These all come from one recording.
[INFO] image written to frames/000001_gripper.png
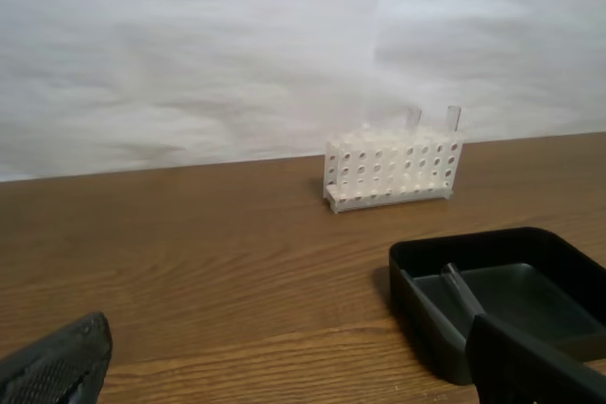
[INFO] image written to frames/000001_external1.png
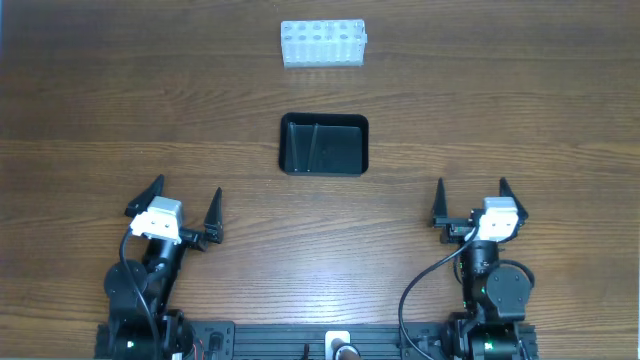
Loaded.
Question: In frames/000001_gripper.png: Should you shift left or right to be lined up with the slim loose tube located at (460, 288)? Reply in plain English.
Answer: Compared with the jaws, the slim loose tube located at (460, 288) is off to the right.

